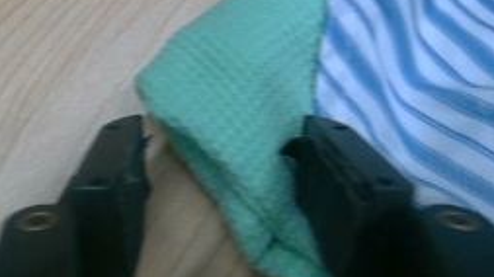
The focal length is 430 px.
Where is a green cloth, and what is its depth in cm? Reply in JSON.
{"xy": [239, 108], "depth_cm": 10.0}
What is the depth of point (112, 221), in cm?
7.2
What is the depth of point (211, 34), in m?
0.11
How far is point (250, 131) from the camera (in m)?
0.10
